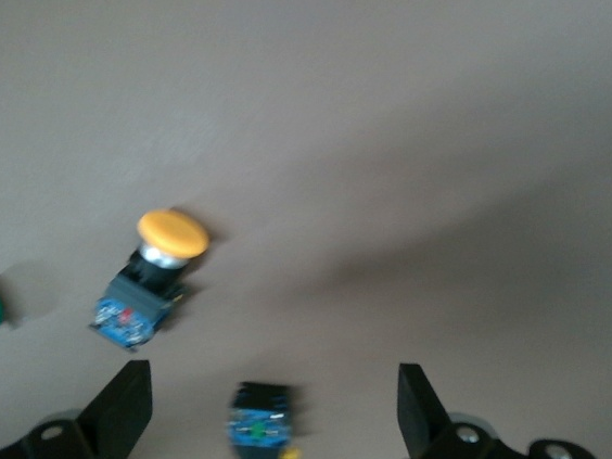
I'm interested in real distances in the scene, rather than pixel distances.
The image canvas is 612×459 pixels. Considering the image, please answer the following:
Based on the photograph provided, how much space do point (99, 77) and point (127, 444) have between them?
0.206m

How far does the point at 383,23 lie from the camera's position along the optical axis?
0.743 ft

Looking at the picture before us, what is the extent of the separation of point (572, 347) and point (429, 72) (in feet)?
0.613

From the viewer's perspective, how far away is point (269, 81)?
0.238 m

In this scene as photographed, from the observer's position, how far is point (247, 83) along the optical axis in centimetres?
23.9

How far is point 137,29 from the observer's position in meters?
0.238

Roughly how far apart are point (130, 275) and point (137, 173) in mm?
62

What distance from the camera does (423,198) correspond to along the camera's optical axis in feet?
0.801

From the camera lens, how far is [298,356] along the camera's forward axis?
0.272 m

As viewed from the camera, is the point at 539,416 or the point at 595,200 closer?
the point at 595,200

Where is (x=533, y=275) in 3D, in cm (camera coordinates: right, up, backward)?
(13.5, -2.7, -24.8)

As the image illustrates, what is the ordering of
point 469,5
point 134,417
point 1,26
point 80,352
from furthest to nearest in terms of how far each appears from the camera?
point 80,352 > point 1,26 > point 469,5 > point 134,417

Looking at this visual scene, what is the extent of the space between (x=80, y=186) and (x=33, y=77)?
0.070m

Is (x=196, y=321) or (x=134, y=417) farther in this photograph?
(x=196, y=321)

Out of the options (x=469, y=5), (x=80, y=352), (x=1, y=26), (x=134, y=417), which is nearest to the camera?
(x=134, y=417)

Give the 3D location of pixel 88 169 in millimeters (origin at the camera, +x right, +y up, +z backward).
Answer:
(-135, 37, -258)

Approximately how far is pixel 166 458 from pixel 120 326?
0.378 ft

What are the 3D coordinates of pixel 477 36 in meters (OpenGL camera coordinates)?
(0.093, 0.105, -0.224)

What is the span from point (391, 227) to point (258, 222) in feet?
0.261

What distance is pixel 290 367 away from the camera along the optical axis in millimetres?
274

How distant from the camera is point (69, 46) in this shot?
0.799 feet

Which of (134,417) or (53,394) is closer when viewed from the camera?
(134,417)

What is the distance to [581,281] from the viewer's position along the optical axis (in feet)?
0.808
